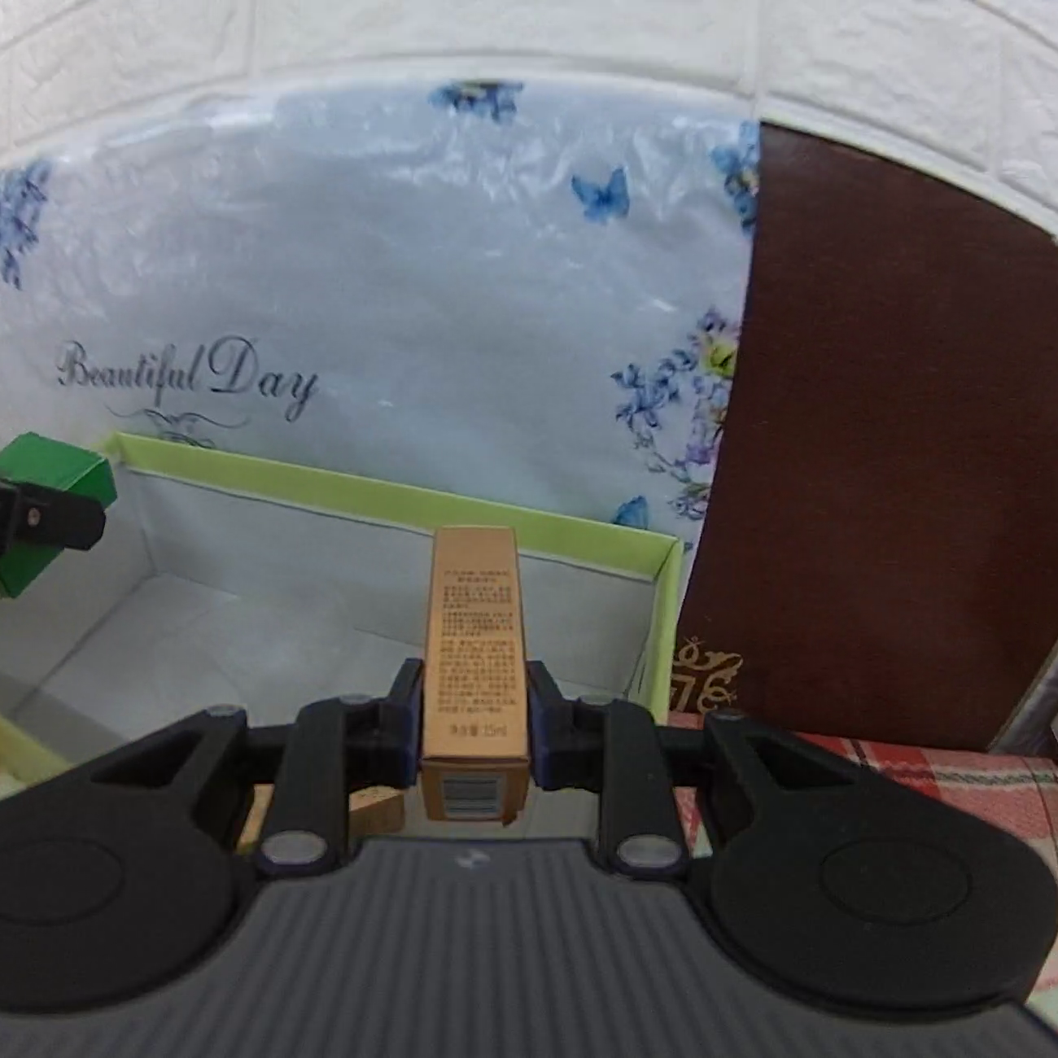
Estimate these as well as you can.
On screen, must the green box located at (190,501) move down or up to reach the brown box located at (475,677)?
[A] down [B] up
Answer:
[A]
With the brown box located at (475,677) as reference, choose right or left: where is the green box located at (190,501) in the image?
[A] left [B] right
Answer:
[A]
Is the brown box located at (475,677) less than 0.0086 metres in width?
[A] Yes [B] No
Answer:
[B]
With the green box located at (190,501) as the destination, does the brown box located at (475,677) travel closer to the camera or farther from the camera?
[A] farther [B] closer
Answer:
[A]
